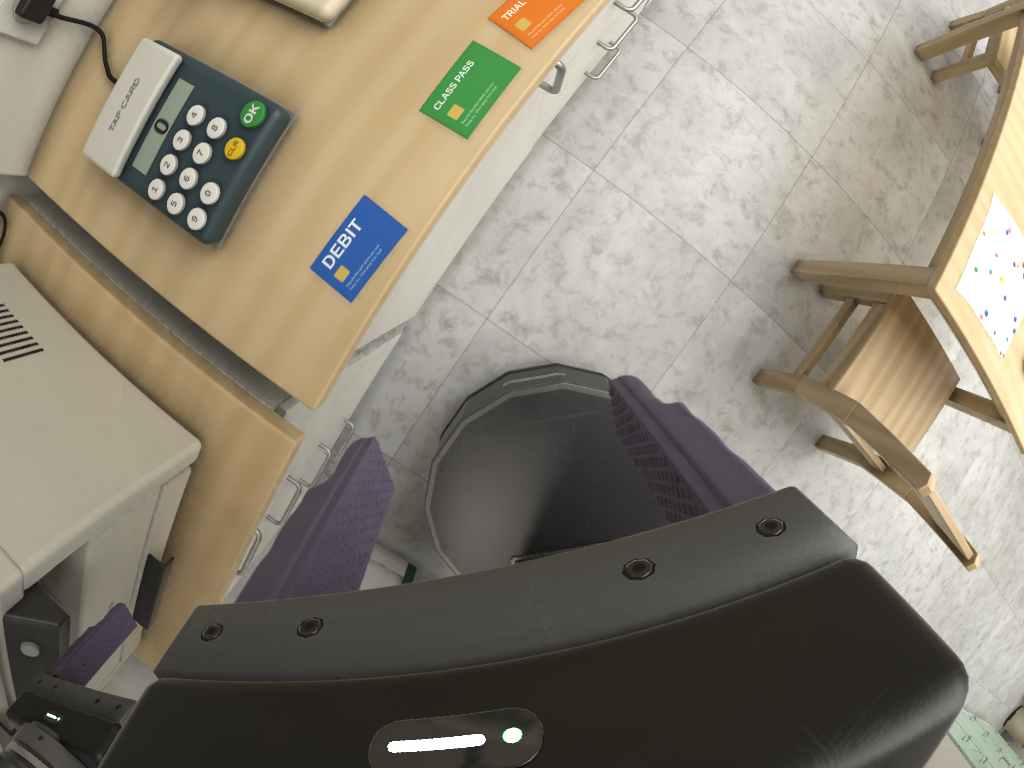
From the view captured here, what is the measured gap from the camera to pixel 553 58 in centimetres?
38.7

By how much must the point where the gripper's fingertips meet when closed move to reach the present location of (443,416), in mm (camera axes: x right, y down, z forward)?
(-173, 64, 1097)

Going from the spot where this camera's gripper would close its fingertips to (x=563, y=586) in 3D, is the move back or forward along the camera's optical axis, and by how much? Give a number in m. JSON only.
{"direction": "back", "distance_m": 0.119}

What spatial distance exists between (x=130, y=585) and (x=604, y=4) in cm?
80.4

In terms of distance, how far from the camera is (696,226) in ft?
3.824

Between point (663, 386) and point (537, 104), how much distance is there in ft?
2.653

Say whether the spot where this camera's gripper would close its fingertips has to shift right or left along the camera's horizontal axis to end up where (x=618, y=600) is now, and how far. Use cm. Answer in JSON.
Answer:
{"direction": "right", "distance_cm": 1.9}

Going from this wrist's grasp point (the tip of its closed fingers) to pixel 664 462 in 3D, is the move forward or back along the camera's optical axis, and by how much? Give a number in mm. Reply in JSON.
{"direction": "back", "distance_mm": 68}

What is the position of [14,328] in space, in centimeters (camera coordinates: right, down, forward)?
(-54.2, -6.0, 34.4)

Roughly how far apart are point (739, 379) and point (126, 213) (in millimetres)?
1362

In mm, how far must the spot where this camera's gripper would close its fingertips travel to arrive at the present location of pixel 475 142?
324

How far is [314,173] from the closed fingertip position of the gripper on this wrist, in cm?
35.9

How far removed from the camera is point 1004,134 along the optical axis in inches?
21.40

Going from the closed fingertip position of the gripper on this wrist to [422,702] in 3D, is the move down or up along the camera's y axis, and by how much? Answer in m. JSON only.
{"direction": "down", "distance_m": 0.017}

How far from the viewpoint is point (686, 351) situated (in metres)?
1.243

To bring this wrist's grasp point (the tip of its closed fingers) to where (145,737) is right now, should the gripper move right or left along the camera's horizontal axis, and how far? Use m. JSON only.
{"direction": "left", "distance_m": 0.045}

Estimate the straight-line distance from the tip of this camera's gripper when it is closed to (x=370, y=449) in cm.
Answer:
4.7

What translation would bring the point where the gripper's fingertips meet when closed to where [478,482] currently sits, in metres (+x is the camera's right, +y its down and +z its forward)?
(-0.067, 0.192, 0.871)

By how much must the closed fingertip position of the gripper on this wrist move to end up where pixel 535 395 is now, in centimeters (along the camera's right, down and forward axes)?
(5.3, 0.3, 82.6)

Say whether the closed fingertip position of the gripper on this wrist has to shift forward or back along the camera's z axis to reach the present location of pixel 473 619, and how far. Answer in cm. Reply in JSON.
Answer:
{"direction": "back", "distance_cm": 12.2}
